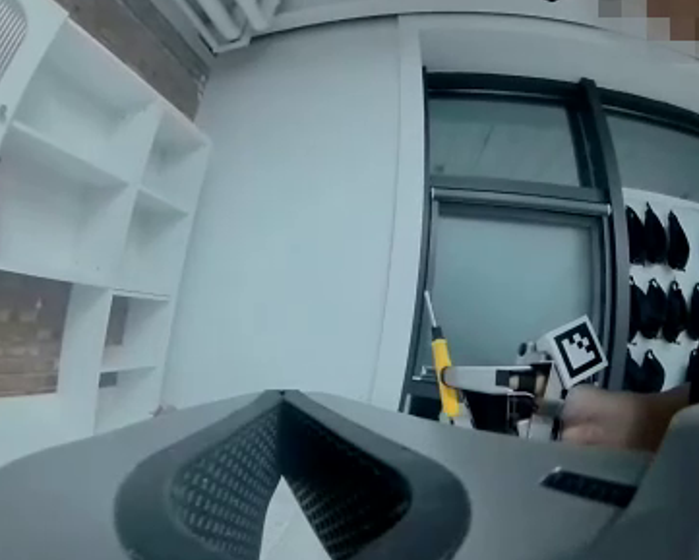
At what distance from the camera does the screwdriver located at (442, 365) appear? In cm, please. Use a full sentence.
The distance from the camera to the screwdriver located at (442, 365) is 36.9 cm.
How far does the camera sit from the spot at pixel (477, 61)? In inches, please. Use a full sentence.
The spot at pixel (477, 61) appears at a camera distance of 50.9 in.
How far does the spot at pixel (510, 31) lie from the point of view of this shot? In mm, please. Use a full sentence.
Looking through the camera, the spot at pixel (510, 31) is about 1078 mm away.
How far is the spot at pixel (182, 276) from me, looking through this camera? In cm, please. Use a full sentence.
In this image, the depth of the spot at pixel (182, 276) is roughly 115.9 cm.
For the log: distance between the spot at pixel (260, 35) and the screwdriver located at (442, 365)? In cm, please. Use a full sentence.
The straight-line distance between the spot at pixel (260, 35) and the screwdriver located at (442, 365) is 190.0 cm.
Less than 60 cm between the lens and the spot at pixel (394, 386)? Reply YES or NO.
NO
